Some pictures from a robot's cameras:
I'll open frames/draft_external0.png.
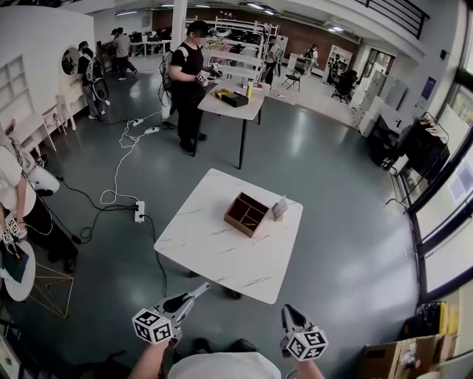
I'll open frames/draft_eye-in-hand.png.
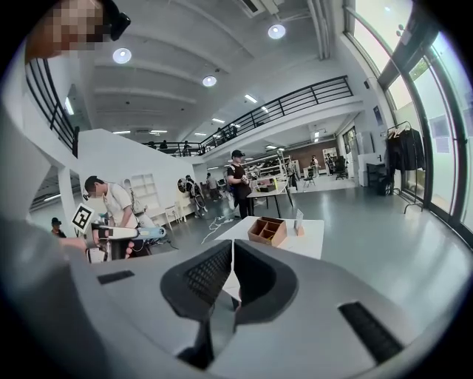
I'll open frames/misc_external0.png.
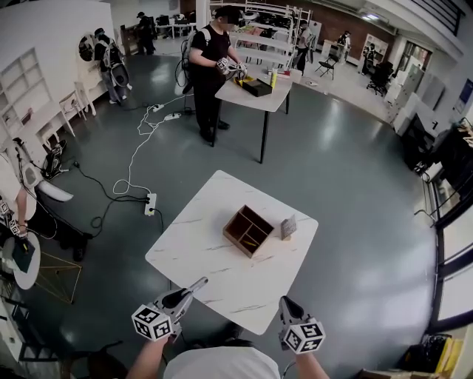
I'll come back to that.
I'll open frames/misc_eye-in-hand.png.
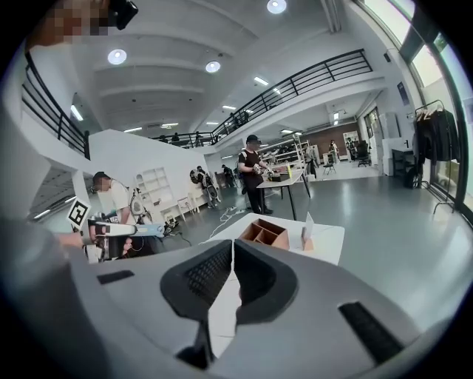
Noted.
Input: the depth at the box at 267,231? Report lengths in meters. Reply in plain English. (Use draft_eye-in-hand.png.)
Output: 0.63 m.
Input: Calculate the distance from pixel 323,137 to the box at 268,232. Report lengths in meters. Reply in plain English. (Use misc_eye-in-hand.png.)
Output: I get 6.58 m.
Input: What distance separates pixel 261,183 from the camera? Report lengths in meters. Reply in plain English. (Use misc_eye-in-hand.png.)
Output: I'd estimate 2.09 m.
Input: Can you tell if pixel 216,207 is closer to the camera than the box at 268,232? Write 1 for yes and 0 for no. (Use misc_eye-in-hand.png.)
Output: 0
